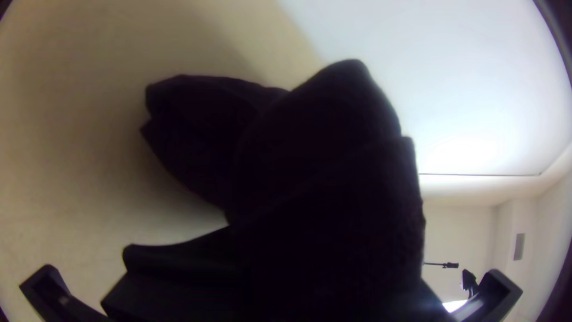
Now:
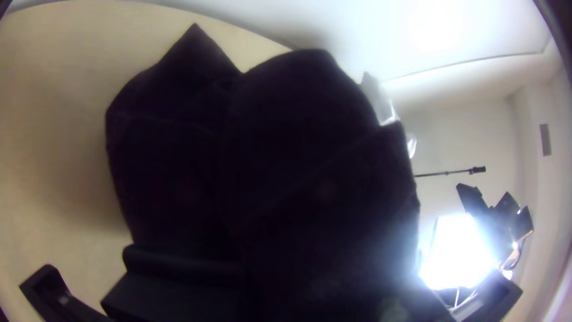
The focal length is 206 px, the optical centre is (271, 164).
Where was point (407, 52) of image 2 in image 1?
[431, 156]
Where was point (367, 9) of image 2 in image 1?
[425, 119]
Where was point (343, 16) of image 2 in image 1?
[405, 118]
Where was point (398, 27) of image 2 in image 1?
[437, 138]
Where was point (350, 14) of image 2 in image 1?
[412, 118]
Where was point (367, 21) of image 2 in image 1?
[419, 127]
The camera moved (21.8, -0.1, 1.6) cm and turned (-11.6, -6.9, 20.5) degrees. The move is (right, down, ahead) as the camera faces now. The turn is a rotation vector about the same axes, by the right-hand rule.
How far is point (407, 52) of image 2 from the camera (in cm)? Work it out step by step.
In image 1: (431, 156)
Lens distortion: too large to triangulate
Depth ~ 62.4 cm
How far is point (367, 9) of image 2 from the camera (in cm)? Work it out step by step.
In image 1: (425, 119)
Lens distortion: too large to triangulate
Depth ~ 42.3 cm
